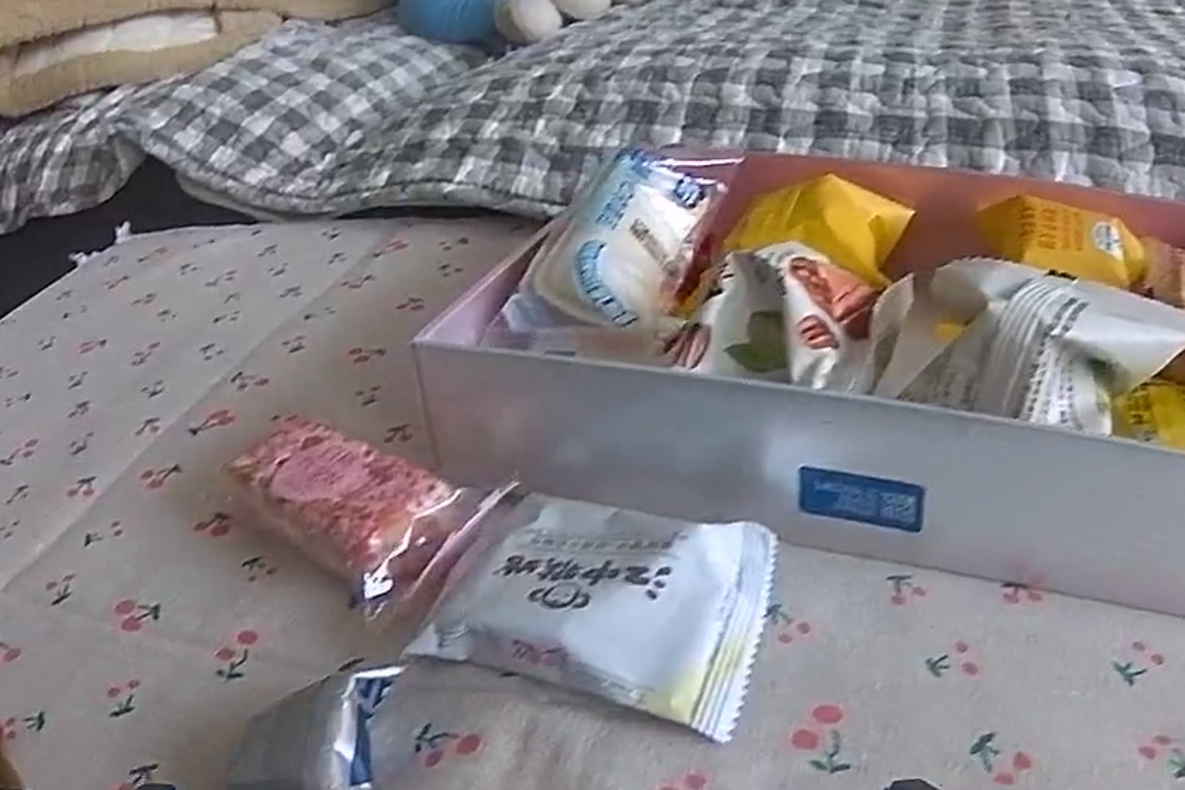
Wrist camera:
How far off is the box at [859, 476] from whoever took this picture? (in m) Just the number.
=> 0.243
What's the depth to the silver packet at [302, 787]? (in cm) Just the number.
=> 20.4
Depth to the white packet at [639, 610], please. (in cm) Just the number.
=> 22.7
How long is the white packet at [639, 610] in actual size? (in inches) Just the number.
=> 2.9
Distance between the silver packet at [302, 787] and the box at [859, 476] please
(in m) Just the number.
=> 0.146
